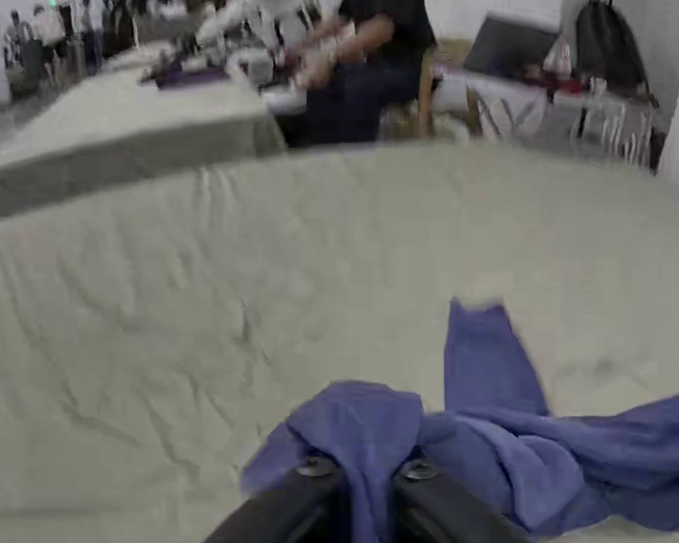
Guess how far the surface at [556, 273] is from the lens. Use millimeters. No need to be exact.
The depth is 576 mm.
what is distance of the surface at [133, 344] to the camera
Use millimeters. No need to be exact.
It's roughly 461 mm from the lens.
does the surface at [352, 248] exceed 2000 mm in distance from the camera
Answer yes or no.
no
I'd like to know the distance between the surface at [352, 248] and the surface at [77, 372]. Use millimeters. No need to be exact.
Around 426 mm.
